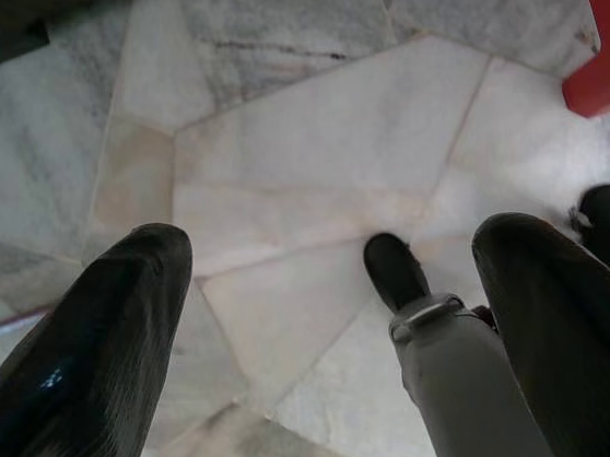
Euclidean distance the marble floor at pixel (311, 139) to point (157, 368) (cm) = 59
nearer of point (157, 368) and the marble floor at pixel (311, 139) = point (157, 368)
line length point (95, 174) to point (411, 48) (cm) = 52
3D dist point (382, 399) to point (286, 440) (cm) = 16
